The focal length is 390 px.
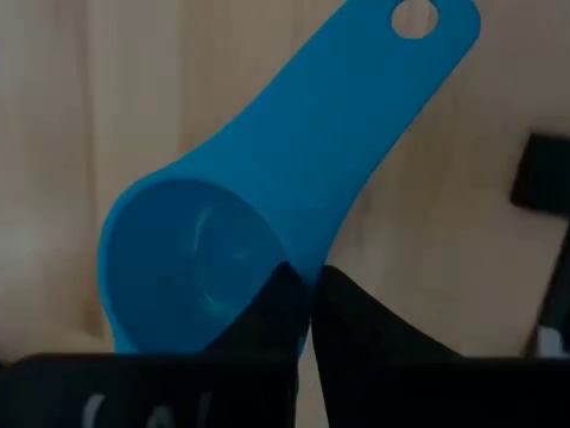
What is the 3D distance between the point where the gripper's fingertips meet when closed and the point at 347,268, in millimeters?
54

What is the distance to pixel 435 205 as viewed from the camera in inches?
5.68

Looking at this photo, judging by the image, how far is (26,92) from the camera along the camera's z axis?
0.606 feet

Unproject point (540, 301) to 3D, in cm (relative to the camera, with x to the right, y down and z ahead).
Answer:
(9.4, 3.2, 14.2)

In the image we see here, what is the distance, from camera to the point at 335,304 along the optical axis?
0.077 metres

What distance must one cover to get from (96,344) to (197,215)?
136mm

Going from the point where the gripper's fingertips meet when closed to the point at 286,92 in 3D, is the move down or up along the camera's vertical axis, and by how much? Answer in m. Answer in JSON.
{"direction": "up", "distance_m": 0.051}

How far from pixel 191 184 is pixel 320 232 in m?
0.042

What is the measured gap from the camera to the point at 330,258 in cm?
16.2

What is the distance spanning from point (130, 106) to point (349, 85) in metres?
0.114

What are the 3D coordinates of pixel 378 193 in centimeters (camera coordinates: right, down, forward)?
(3.6, -0.8, 14.9)

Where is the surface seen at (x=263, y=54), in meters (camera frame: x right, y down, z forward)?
(-0.008, -0.061, 0.148)

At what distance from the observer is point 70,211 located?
196 mm

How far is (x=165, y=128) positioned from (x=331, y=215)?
10.2 cm

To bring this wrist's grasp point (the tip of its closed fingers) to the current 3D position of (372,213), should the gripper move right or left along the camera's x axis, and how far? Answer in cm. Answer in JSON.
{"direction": "right", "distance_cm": 2.7}

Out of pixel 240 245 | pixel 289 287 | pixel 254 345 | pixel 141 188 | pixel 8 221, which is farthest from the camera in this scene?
pixel 8 221

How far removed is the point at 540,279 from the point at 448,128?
0.211ft

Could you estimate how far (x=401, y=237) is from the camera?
0.151m

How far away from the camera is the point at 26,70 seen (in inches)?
7.13

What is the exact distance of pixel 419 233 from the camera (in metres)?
0.149

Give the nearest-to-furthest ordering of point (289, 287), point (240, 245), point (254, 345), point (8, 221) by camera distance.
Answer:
point (254, 345), point (289, 287), point (240, 245), point (8, 221)

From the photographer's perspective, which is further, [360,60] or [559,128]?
[559,128]

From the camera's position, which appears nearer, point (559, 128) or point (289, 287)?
point (289, 287)

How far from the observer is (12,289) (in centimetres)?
22.6

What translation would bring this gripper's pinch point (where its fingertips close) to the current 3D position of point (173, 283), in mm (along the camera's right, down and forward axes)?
(-46, 4, 24)

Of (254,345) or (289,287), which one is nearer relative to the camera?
(254,345)
